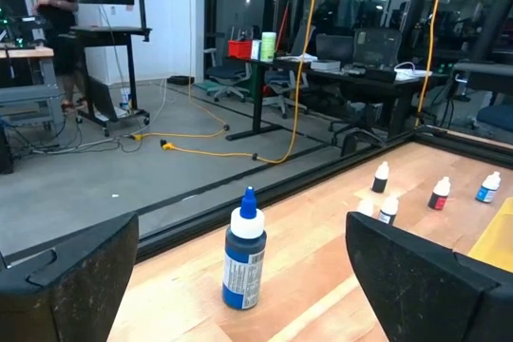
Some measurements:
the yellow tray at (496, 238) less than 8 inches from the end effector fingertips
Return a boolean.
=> False
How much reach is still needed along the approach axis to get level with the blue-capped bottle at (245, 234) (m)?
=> Looks like 0.117 meters.
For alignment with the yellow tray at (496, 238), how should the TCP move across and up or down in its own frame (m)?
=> Move the gripper 0.272 meters to the right and 0.110 meters down.
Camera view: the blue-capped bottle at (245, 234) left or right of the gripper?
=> right
